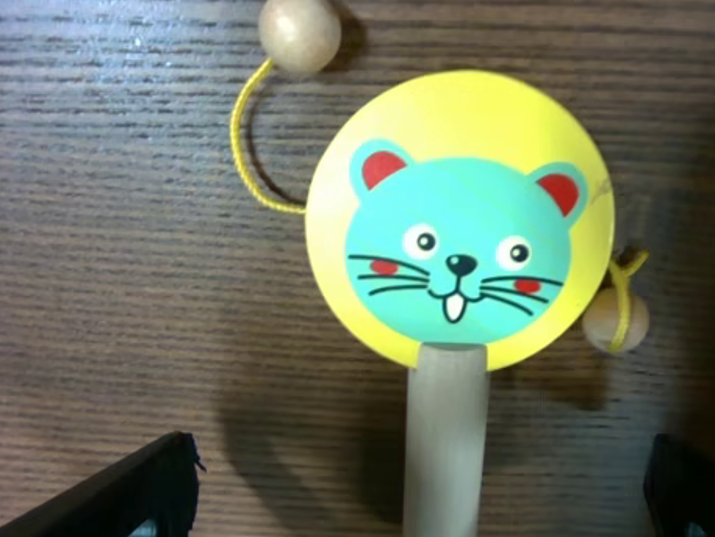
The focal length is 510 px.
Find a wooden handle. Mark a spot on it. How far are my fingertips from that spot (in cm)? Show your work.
Where the fingertips would meet: pixel (419, 458), depth ≈ 9.5 cm
Wooden handle: pixel (449, 378), depth ≈ 8.7 cm
Ahead = object depth − fingertip depth = 8.7 − 9.5 = -0.8 cm
Right of the fingertips ≈ 0.5 cm
Down from the fingertips ≈ -1.7 cm
Straight-line distance = √(ahead² + right² + down²) = √((-0.8)² + 0.5² + (-1.7)²) = 1.9 cm
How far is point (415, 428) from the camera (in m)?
0.093
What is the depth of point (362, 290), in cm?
8.6
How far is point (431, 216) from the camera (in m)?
0.082
